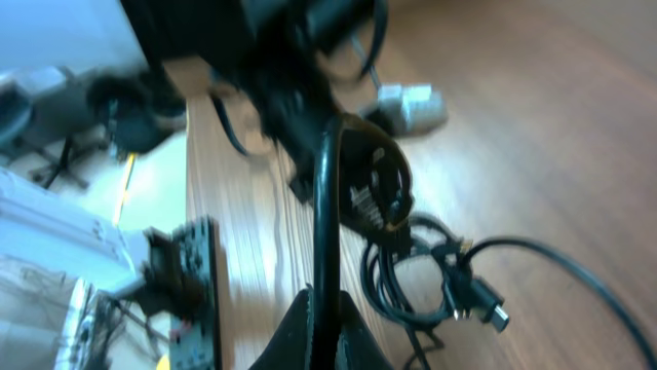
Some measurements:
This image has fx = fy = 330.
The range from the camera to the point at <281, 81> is 23.1 centimetres.
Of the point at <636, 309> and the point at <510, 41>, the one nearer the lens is the point at <636, 309>.
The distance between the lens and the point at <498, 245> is 43.6 centimetres.
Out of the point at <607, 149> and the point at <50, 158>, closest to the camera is the point at <607, 149>.
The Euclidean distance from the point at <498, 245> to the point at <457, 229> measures 5.4 centimetres.
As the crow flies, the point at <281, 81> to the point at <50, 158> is 267.5 centimetres.
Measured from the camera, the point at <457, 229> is 46.3 centimetres away.
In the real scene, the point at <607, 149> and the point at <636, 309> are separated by 21.9 centimetres, point to point.
